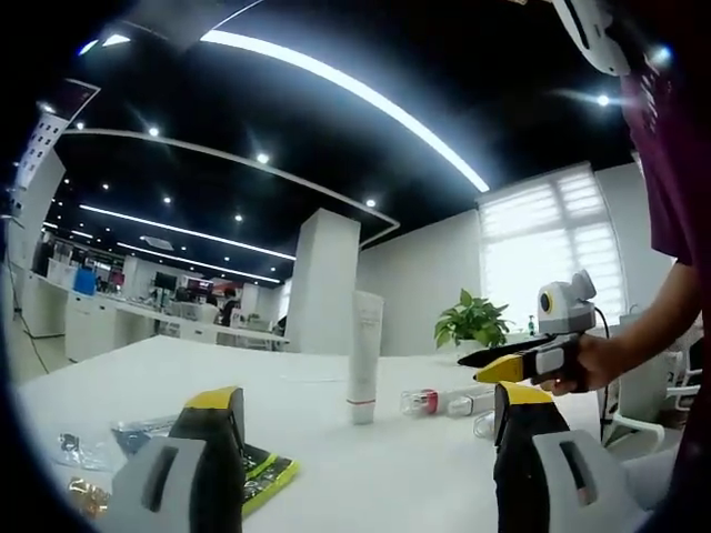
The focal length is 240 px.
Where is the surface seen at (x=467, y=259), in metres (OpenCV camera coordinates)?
(1.271, -0.269, 2.736)

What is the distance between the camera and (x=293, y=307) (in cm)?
323.6

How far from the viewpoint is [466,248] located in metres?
2.781

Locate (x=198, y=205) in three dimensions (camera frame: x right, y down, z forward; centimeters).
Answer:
(-303.9, -136.4, 333.2)

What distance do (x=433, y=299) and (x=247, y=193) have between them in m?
3.190

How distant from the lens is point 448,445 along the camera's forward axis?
0.203m

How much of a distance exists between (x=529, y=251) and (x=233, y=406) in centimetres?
280.6

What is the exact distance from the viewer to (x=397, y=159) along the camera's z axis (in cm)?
245.6

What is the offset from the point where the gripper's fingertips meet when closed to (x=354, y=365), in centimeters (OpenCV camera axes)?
(-1.1, 6.2, 17.3)

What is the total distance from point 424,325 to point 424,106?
102.50 inches

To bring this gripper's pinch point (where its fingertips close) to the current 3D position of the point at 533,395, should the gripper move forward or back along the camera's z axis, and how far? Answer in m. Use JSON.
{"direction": "back", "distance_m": 0.048}

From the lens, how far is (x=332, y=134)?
2152mm

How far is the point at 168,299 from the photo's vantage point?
3803 millimetres

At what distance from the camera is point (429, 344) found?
2.877 metres

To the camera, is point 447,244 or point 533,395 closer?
point 533,395

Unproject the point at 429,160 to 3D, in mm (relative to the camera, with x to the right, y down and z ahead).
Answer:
(743, -1395, 2402)

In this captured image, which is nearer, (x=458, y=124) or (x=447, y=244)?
(x=458, y=124)

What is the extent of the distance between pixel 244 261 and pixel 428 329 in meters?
4.790

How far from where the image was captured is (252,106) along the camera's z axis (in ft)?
5.529

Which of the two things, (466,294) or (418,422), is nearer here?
(418,422)

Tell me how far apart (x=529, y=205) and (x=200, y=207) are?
5.126 meters

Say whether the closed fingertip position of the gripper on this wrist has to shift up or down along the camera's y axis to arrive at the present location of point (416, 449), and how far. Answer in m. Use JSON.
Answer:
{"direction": "down", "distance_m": 0.130}

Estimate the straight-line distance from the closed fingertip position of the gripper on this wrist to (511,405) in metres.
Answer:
0.081

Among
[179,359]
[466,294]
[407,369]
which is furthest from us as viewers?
[466,294]

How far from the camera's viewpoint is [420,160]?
2421 millimetres

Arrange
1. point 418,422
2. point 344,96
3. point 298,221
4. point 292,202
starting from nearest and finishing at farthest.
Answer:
point 418,422 < point 344,96 < point 292,202 < point 298,221

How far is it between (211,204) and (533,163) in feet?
16.174
